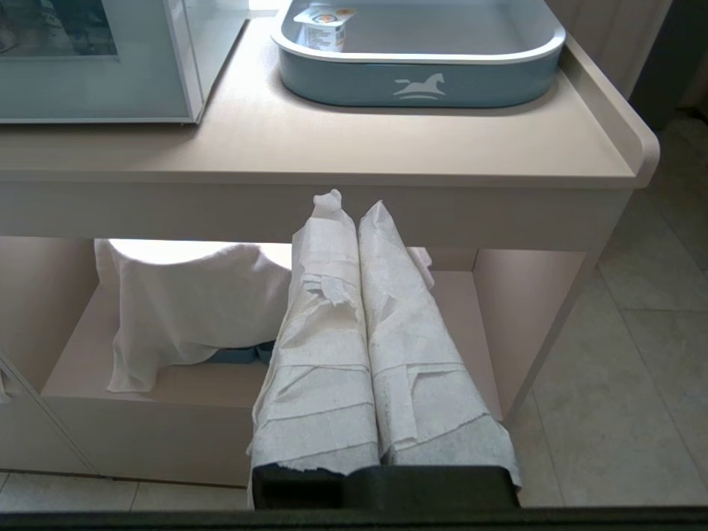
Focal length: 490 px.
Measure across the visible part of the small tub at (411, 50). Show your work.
Actual span: about 30.5 cm
Edge pixels: (280, 50), (561, 50)
Span in the image = 561 - 280 = 281 px
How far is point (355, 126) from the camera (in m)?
0.522
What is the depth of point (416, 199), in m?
0.478
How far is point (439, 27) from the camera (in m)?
0.708
